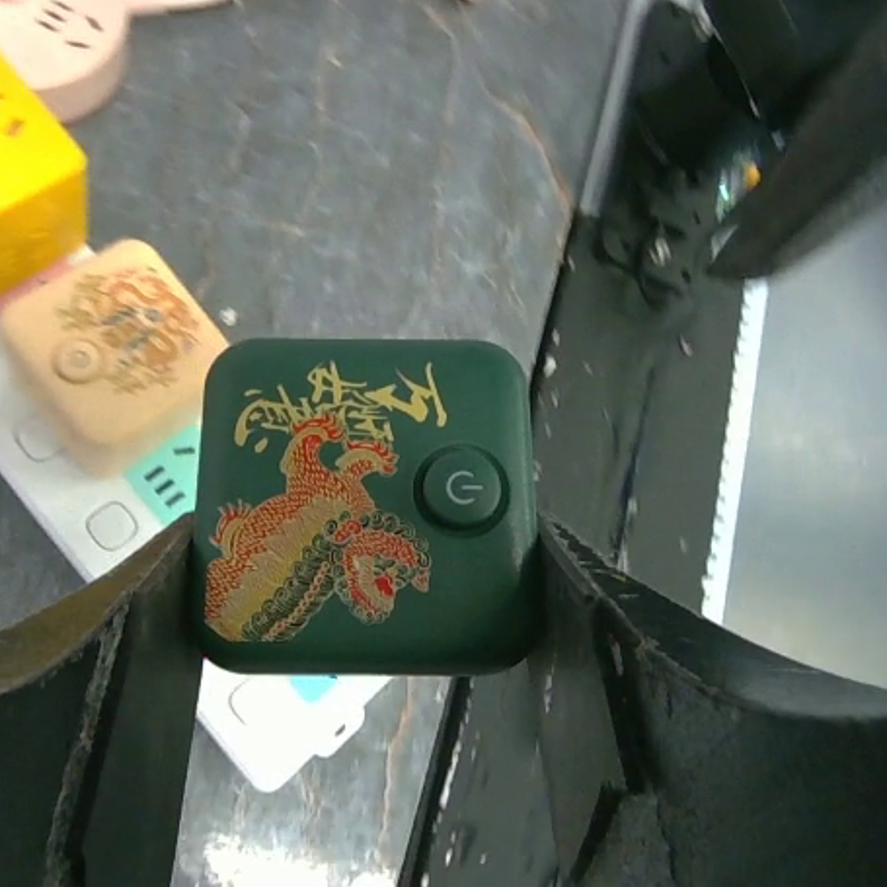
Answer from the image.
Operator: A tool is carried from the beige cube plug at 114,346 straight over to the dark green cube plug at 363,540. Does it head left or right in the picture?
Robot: Right
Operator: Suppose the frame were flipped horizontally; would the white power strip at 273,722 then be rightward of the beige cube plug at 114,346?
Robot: No
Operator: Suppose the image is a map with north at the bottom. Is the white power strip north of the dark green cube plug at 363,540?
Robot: Yes
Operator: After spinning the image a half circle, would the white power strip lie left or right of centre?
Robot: Right
